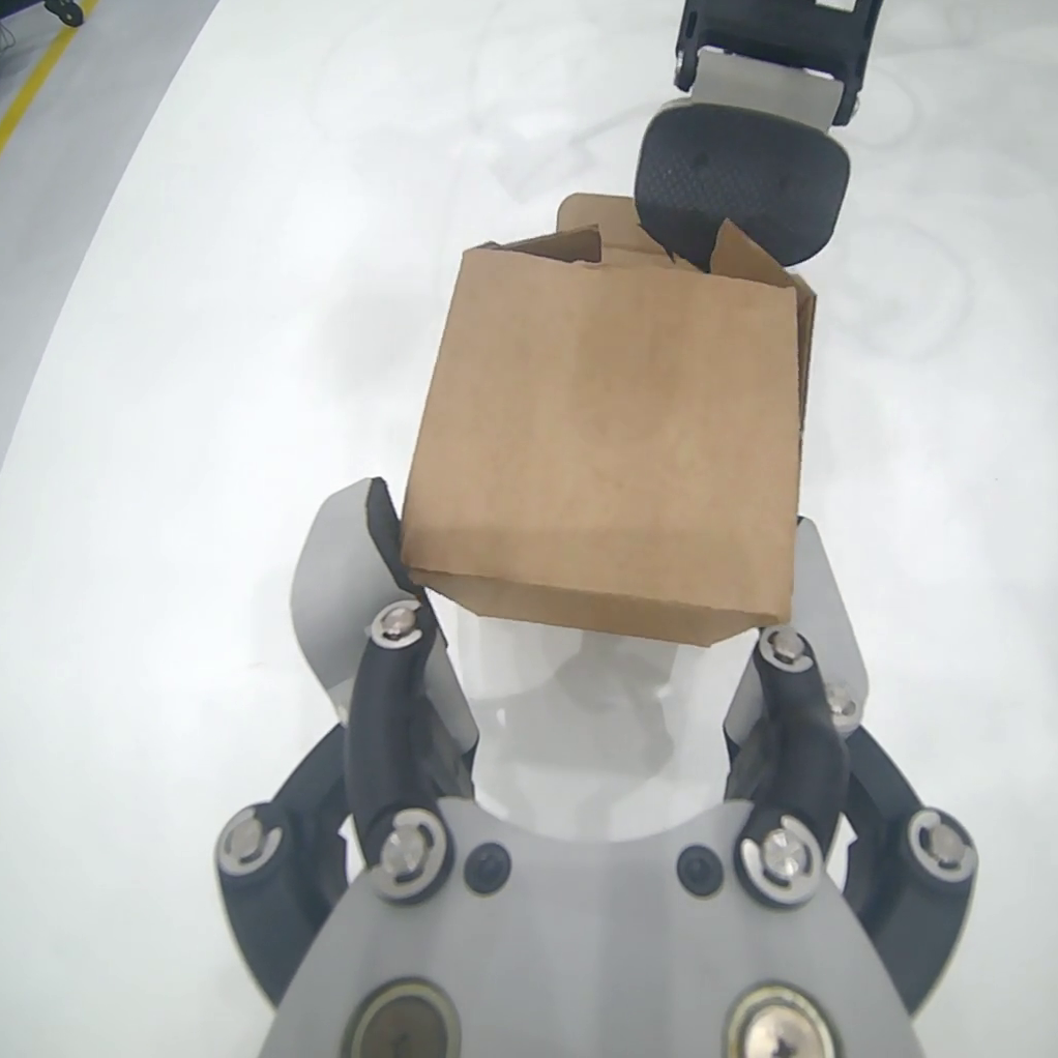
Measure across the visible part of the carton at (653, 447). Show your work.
Real size ≈ 7.9 cm
Opposite edges: (422, 415), (799, 468)
Apparent size = √((799 − 422)² + (468 − 415)²) = 381 px
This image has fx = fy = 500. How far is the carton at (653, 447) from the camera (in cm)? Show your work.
Depth = focal length × real size ÷ apparent size = 500 × 7.9 ÷ 381 = 10.4 cm
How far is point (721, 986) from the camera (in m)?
0.047
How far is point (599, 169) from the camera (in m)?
0.229
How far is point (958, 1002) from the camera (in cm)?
13.6
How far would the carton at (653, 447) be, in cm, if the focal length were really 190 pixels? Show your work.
Depth = focal length × real size ÷ apparent size = 190 × 7.9 ÷ 381 = 3.9 cm
